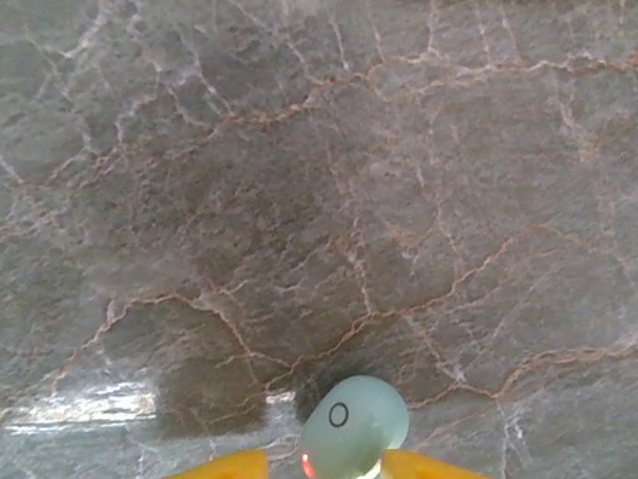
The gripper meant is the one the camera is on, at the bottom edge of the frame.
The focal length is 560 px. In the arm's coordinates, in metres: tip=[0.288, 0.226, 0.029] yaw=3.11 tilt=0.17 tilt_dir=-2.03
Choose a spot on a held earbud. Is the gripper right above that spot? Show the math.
Held earbud: at (355, 435)
Going straight down, the gripper lands at: (326, 473)
Gap right in the image ≈ 0.005 m
Gap up in the image ≈ 0.007 m
Image right, in the arm's axes = (cos(yaw), sin(yaw)) = (cos(3.11), sin(3.11)) = (-1.000, 0.032)
Image up, in the arm's axes = (-sin(yaw), cos(yaw)) = (-0.032, -1.000)
Move = gap right × image right + gap up × image up = 0.005 × (-1.000, 0.032) + 0.007 × (-0.032, -1.000) = (-0.005, -0.007) m
Target = tip + move = (0.288, 0.226) + (-0.005, -0.007) = (0.283, 0.219) m
Length of the move = √((-0.005)² + (-0.007)²) = 0.009 m
Lined up (within 0.02 m)? 0.009 < 0.02, so yes
